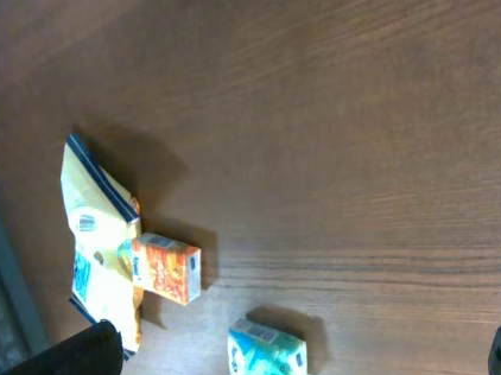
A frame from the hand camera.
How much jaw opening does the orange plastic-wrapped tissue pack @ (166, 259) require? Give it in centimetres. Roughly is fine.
7 cm.
